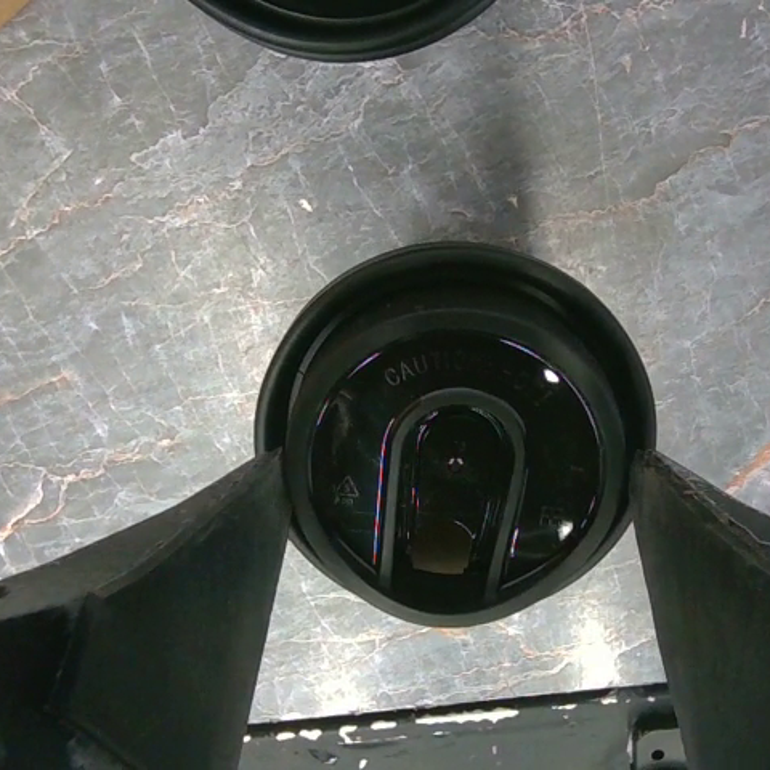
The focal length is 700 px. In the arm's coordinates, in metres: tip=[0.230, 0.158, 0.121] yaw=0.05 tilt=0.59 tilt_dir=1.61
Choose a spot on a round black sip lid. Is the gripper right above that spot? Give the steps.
Round black sip lid: pixel (457, 400)
Spot straight below the gripper: (459, 465)
Gap right in the image ≈ 0.000 m
Gap up in the image ≈ 0.017 m
Image right, in the arm's axes = (cos(yaw), sin(yaw)) = (cos(0.05), sin(0.05)) = (0.999, 0.050)
Image up, in the arm's axes = (-sin(yaw), cos(yaw)) = (-0.050, 0.999)
Move = gap right × image right + gap up × image up = 0.000 × (0.999, 0.050) + 0.017 × (-0.050, 0.999) = (-0.001, 0.017) m
Goal = tip + move = (0.230, 0.158) + (-0.001, 0.017) = (0.229, 0.175) m
Length of the move = √((-0.001)² + 0.017²) = 0.017 m
Lined up (within 0.02 m)? 0.017 < 0.02, so yes
